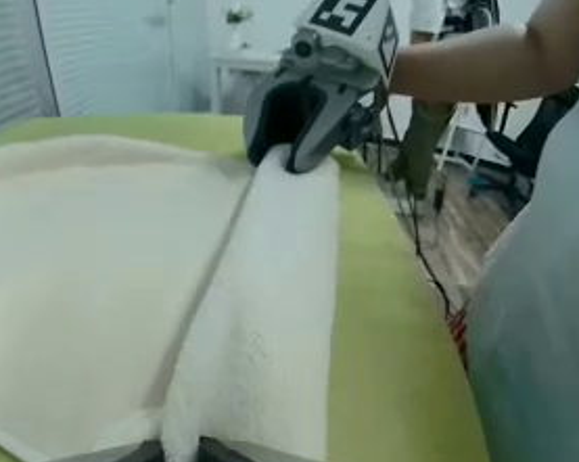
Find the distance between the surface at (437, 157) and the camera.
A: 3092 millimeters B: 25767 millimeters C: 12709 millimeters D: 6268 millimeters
A

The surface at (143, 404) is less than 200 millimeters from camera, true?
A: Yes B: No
A

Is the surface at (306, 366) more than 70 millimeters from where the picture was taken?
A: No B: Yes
B

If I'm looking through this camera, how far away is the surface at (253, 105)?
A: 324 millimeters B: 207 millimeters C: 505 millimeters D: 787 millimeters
A

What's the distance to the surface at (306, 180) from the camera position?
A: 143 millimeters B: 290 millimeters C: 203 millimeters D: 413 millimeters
B

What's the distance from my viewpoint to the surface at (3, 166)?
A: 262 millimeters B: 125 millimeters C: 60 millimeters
A

